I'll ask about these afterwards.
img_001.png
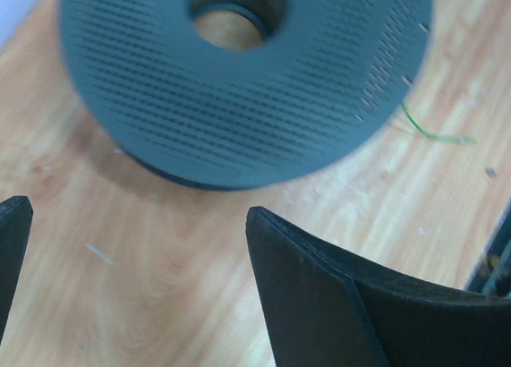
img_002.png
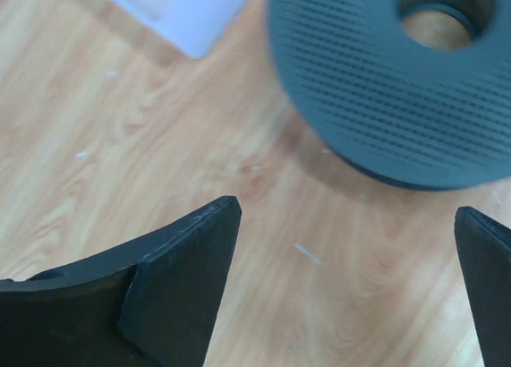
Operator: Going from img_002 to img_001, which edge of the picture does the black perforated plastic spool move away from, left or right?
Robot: right
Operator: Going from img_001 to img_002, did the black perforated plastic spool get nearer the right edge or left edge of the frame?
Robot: right edge
